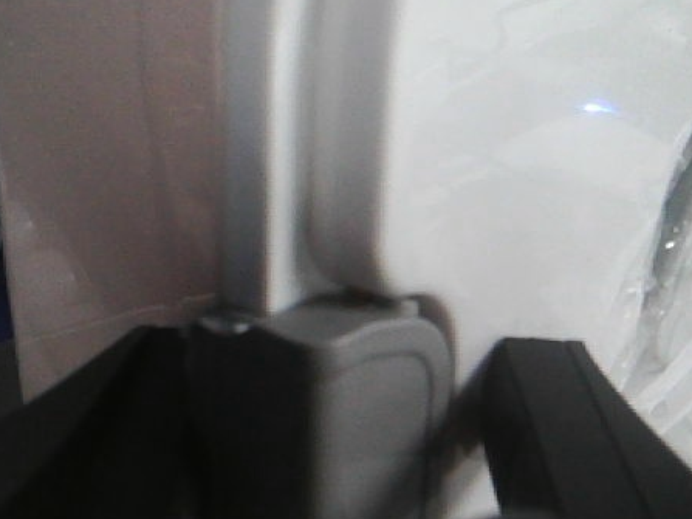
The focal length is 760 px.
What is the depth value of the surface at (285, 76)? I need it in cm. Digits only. 8.9
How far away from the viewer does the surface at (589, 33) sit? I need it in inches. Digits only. 4.5
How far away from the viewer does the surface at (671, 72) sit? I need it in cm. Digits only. 13.8
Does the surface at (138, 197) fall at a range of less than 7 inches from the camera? yes
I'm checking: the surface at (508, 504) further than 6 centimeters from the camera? yes
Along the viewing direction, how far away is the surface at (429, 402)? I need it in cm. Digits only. 10.7
